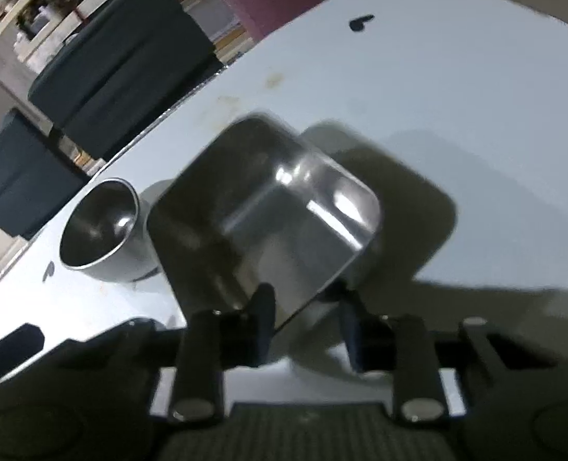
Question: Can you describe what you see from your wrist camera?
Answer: I see a shiny rectangular metal container at my black gripper fingers, above a pale tabletop. A small round metal cup sits to its left, and shadows fall across the surface. Dark chair-like shapes are visible beyond the table's edge.

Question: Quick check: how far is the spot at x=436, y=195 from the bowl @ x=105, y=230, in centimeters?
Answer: about 26 cm

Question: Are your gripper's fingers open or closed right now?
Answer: At least partly open

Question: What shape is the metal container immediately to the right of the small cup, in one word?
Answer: Rectangular

